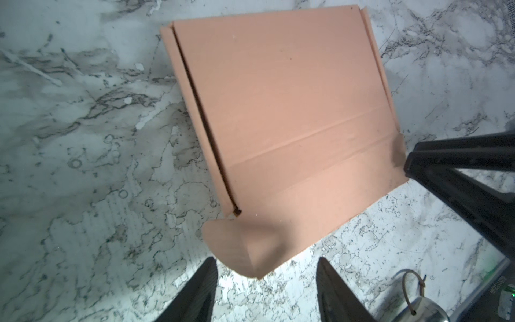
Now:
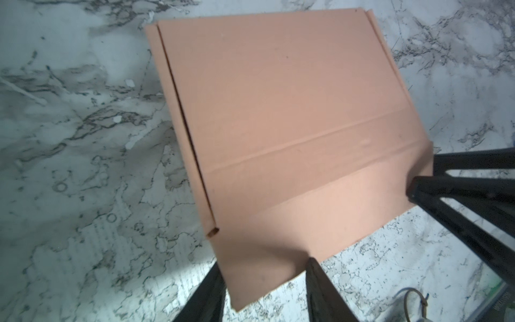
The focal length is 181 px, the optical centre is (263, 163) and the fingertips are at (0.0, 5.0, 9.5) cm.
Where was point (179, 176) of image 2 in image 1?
[187, 156]
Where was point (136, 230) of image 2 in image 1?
[146, 206]
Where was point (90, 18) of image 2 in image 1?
[101, 5]
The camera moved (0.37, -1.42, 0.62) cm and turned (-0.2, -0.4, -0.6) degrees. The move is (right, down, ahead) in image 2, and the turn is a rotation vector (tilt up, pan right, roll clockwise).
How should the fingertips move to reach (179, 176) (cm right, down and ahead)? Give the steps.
In image 1: (187, 156)
Lens distortion: small
With the camera's turn undone = (187, 156) rotated by (0.2, 0.4, 0.6) degrees = (189, 155)
Disparity in y = 155 - 176 = -21 px
Pixels from centre = 155 - 163 = -8 px
Depth = (focal length * move down - pixels from centre * move ahead) / disparity = (181 * (-1.42) - (-8) * 0.62) / (-21) = (-257.02 - (-4.96)) / (-21) = -252.06 / (-21) = 12.0 cm
Right of the camera = (x - centre x) * depth / focal length = (179 - 263) * 12.0 / 181 = -5.6 cm
Down from the camera = (y - centre y) * depth / focal length = (176 - 163) * 12.0 / 181 = 0.9 cm
Offset = (right, down, depth) - fingertips = (-5.6, 0.9, 12.0) - (0.0, 5.0, 9.5) = (-5.6, -4.1, 2.5) cm
Is that point where the fingertips would close? no
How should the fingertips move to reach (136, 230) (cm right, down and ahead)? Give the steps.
In image 1: (146, 206)
Lens distortion: small
With the camera's turn undone = (146, 206) rotated by (0.2, 0.4, 0.6) degrees = (147, 204)
Disparity in y = 204 - 230 = -26 px
Pixels from centre = 204 - 163 = 41 px
Depth = (focal length * move down - pixels from centre * move ahead) / disparity = (181 * (-1.42) - 41 * 0.62) / (-26) = (-257.02 - 25.42) / (-26) = -282.44 / (-26) = 10.9 cm
Right of the camera: about -7.7 cm
Down from the camera: about 3.8 cm
Offset = (right, down, depth) - fingertips = (-7.7, 3.8, 10.9) - (0.0, 5.0, 9.5) = (-7.7, -1.2, 1.4) cm
Is that point where the fingertips would close? no
